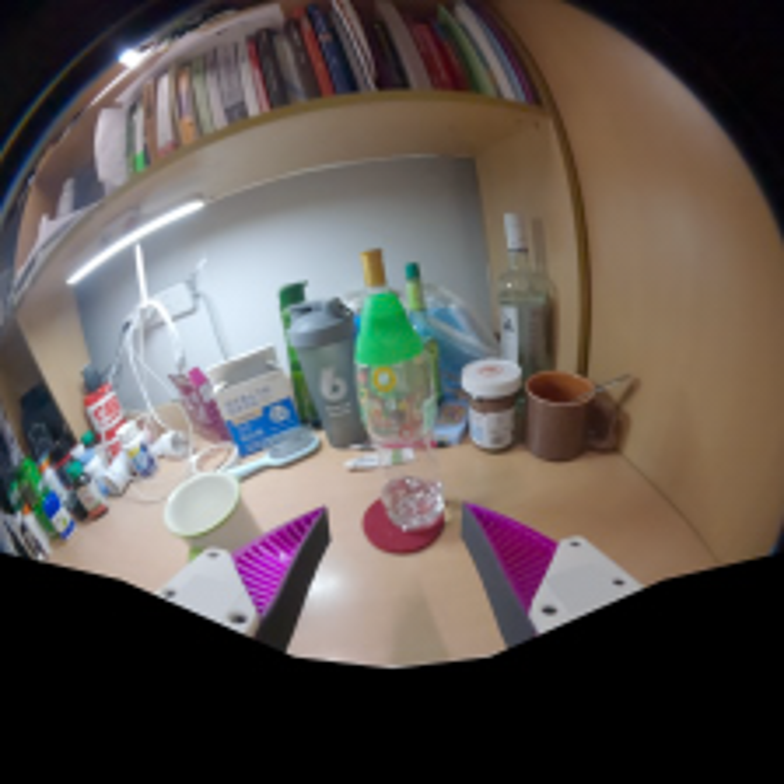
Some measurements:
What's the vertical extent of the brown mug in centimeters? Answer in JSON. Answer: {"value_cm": 8.9}
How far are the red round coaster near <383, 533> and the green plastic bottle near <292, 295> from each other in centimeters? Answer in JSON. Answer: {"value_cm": 36.6}
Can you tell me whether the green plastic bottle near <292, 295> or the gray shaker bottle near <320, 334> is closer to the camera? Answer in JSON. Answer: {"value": "gray shaker bottle"}
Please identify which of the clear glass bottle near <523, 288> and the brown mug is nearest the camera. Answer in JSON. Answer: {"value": "brown mug"}
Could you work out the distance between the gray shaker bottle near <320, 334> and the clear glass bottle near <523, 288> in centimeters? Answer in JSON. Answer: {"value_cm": 29.0}
